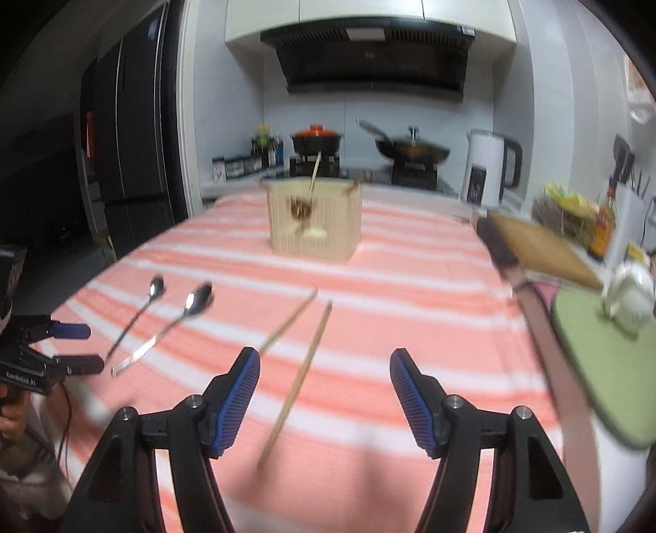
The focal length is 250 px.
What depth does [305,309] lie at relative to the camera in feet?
1.134

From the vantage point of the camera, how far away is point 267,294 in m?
0.376

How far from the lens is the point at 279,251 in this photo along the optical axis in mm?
488

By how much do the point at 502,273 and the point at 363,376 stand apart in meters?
0.367

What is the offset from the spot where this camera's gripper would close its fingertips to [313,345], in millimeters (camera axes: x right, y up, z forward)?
(-13, -36, 160)

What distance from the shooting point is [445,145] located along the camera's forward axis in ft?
3.397

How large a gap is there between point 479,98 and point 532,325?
1244 millimetres

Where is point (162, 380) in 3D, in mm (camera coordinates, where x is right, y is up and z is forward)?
(-186, -112, 232)

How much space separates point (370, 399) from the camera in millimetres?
227

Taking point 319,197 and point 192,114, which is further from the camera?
point 192,114

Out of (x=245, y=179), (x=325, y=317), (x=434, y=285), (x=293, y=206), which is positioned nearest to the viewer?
(x=325, y=317)

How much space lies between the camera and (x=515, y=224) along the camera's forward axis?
1.530 feet

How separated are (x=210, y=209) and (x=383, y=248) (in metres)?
0.616

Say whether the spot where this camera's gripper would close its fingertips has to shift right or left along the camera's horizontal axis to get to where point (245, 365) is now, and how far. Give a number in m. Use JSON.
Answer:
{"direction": "left", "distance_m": 0.034}

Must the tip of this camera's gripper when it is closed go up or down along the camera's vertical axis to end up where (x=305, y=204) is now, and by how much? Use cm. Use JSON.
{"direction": "up", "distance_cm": 17.1}

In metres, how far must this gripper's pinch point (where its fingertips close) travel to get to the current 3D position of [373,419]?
0.128

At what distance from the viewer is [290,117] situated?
3.894 feet

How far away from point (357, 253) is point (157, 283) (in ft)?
1.230

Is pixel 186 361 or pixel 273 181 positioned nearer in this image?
pixel 186 361

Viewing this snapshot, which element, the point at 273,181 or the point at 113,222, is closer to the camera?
the point at 273,181

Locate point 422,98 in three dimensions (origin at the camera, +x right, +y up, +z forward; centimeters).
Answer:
(49.6, 92.9, 94.0)

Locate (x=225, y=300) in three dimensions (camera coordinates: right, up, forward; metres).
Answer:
(-0.149, -0.026, 0.363)

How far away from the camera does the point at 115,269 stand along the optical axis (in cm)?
45.4

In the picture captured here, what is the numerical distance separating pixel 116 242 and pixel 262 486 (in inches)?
72.87

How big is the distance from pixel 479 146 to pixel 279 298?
0.715 meters

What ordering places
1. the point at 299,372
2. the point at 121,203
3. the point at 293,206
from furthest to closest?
the point at 121,203
the point at 293,206
the point at 299,372

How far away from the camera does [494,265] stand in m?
0.436
